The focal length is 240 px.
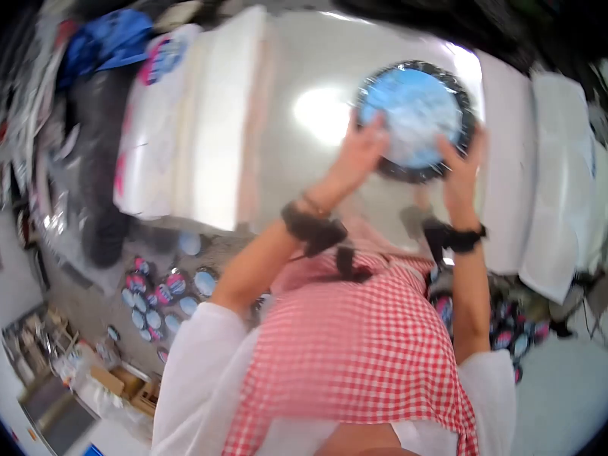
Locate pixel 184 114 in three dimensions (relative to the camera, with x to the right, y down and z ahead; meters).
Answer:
(-0.247, -0.236, 0.398)

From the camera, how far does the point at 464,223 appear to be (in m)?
0.277

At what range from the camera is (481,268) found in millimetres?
269

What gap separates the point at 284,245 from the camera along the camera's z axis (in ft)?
1.043

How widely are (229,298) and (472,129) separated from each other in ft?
1.336

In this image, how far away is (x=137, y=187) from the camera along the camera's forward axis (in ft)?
1.262

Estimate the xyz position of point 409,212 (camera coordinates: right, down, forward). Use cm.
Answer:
(20.5, -3.0, 42.3)

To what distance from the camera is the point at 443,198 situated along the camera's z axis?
30.3 centimetres

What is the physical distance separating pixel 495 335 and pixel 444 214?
140.9 cm

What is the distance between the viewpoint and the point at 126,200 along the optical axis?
0.397 m

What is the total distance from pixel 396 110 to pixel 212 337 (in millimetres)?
380

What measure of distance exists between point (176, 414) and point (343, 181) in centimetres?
31.7

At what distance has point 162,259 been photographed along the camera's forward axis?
0.693 metres

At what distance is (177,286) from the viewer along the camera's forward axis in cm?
124.3

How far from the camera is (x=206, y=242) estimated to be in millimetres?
1177

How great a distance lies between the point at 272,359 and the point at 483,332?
30.7cm

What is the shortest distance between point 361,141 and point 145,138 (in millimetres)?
407

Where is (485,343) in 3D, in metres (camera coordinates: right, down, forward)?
(0.274, 0.174, 0.241)
